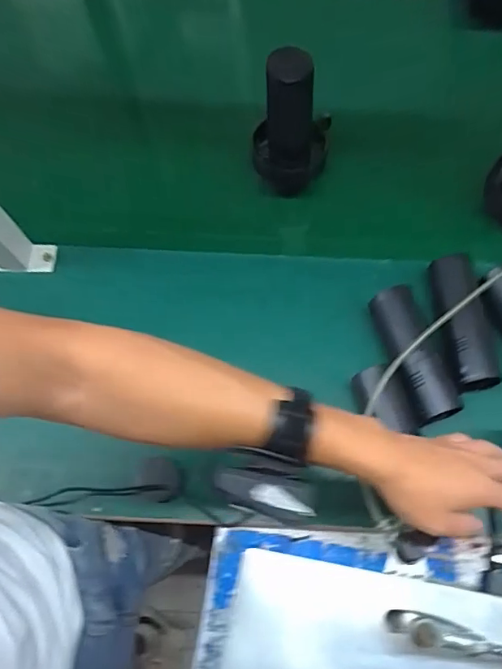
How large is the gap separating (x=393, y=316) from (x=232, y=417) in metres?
0.338

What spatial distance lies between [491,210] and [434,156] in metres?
0.141

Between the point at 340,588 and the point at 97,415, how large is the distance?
9.54 inches

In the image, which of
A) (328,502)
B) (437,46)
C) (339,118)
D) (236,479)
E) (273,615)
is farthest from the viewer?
(437,46)

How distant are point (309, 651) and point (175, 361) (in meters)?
0.257

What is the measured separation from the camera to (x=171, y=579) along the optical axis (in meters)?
1.165

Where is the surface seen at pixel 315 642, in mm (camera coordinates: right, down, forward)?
(54, 256, 368)

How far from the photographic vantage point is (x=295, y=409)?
34.5 cm

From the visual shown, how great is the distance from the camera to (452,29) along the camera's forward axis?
0.941 metres

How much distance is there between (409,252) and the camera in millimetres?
725

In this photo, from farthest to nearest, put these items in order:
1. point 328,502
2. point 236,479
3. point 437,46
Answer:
point 437,46 > point 328,502 > point 236,479

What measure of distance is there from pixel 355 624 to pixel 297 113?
1.846 feet

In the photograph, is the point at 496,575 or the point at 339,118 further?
the point at 339,118

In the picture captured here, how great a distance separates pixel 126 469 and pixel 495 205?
592 millimetres

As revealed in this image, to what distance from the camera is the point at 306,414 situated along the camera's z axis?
1.134ft

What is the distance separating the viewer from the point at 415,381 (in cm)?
54.7

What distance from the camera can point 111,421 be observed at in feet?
1.094

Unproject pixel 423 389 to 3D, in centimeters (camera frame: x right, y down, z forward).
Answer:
(19.8, 7.0, 54.4)

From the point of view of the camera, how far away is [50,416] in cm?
32.7

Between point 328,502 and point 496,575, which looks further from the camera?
point 328,502

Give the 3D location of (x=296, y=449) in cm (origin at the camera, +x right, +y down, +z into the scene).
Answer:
(3.5, 8.6, 34.1)

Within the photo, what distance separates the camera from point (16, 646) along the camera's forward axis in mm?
360

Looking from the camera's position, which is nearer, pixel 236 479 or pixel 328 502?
pixel 236 479
